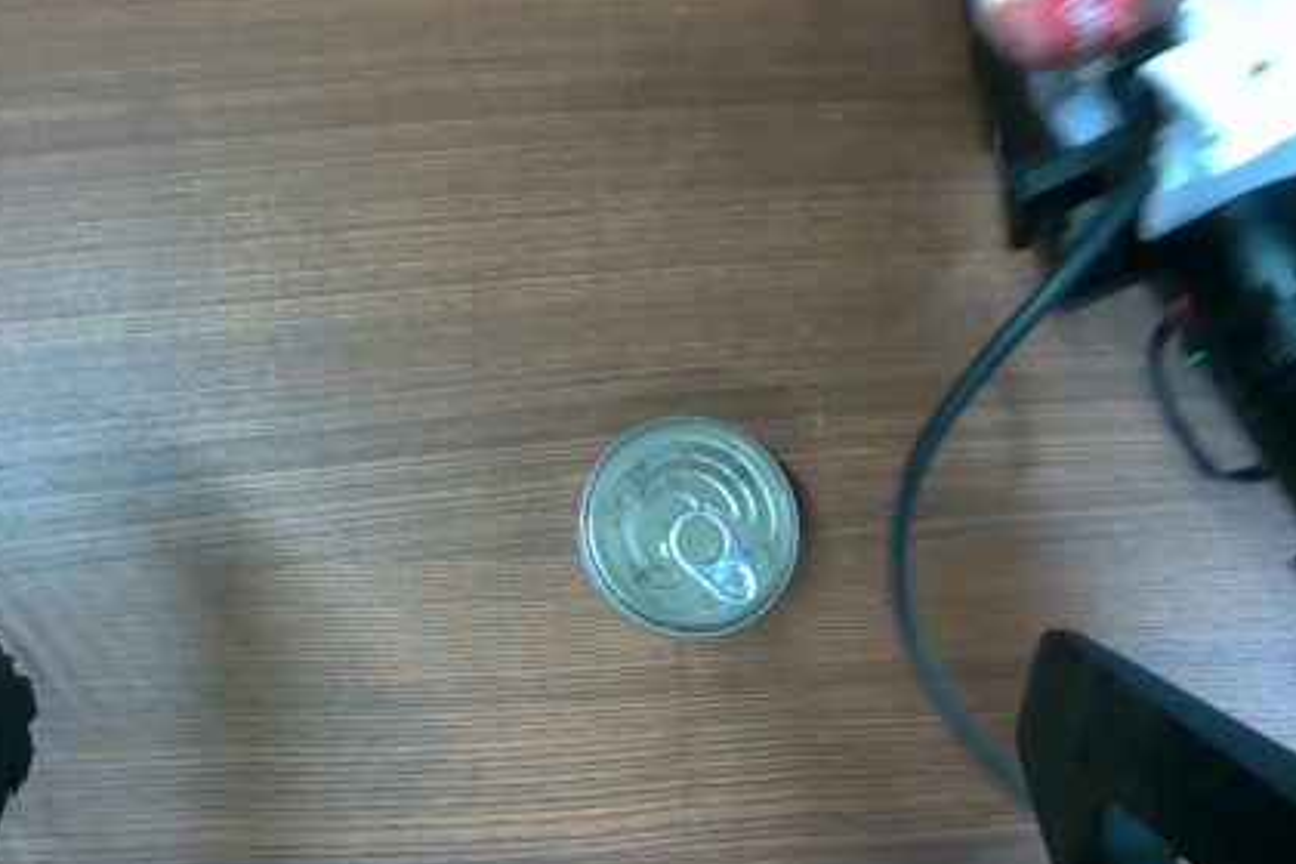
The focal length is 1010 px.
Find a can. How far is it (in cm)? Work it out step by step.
Position in the image: (689, 498)
Endpoints: (581, 526), (797, 526)
Span in the image = 797 − 581 = 216 px
Actual span ≈ 7.5 cm
Depth = focal length × actual span ÷ span in the image = 1010 × 7.5 ÷ 216 = 35.1 cm
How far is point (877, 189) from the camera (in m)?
0.42
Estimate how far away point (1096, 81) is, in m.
0.29
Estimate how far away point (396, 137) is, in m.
0.42
